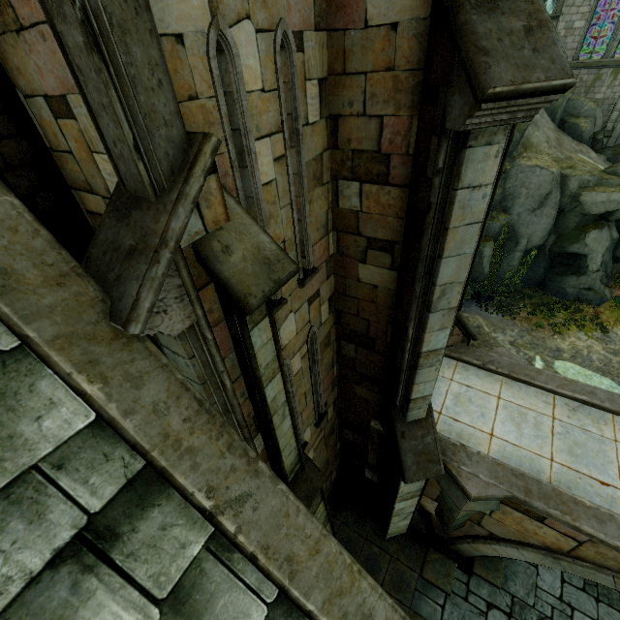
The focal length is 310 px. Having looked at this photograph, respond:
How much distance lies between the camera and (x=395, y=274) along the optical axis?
537 cm

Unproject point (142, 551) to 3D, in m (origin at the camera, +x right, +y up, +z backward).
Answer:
(-1.20, -1.74, -2.23)

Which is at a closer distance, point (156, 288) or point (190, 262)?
point (156, 288)

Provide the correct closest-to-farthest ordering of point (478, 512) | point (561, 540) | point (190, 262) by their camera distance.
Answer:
1. point (190, 262)
2. point (561, 540)
3. point (478, 512)

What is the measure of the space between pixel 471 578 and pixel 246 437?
10156 millimetres

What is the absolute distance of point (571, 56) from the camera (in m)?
24.6

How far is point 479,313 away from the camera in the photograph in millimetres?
20750

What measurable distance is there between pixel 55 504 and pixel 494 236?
75.5 feet

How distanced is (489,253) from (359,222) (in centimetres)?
1805

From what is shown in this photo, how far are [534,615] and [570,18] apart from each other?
36.7 metres

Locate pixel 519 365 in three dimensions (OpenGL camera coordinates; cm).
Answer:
(636, -169, -940)

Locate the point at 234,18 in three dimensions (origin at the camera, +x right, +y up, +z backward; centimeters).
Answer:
(-67, 261, -278)

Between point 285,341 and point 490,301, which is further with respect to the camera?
point 490,301

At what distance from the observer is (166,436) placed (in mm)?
2410

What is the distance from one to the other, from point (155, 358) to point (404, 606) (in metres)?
11.4

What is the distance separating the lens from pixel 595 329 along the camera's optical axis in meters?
18.5

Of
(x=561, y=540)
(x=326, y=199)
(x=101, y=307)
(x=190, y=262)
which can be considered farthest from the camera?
(x=561, y=540)

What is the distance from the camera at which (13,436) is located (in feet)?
6.59

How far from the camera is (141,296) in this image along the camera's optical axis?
7.72 feet

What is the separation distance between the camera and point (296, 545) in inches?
109

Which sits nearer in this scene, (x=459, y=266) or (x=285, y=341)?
(x=459, y=266)

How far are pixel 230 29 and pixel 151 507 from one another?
13.3 feet

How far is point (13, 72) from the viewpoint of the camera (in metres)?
3.00
